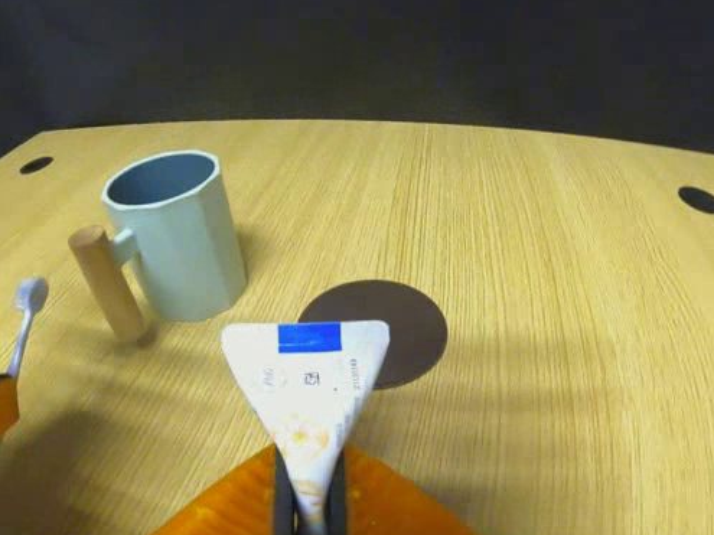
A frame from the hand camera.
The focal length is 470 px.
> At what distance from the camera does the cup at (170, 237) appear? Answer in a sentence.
Seen from the camera, the cup at (170, 237) lies at a depth of 236 millimetres.
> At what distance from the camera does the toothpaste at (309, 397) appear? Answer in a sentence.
Seen from the camera, the toothpaste at (309, 397) lies at a depth of 135 millimetres.
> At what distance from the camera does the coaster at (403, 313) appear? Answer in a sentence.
Seen from the camera, the coaster at (403, 313) lies at a depth of 272 millimetres.
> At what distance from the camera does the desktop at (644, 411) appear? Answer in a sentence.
Seen from the camera, the desktop at (644, 411) lies at a depth of 204 millimetres.
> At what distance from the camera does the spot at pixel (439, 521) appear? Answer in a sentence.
Seen from the camera, the spot at pixel (439, 521) lies at a depth of 96 millimetres.
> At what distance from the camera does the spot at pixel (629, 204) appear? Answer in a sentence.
Seen from the camera, the spot at pixel (629, 204) lies at a depth of 359 millimetres.
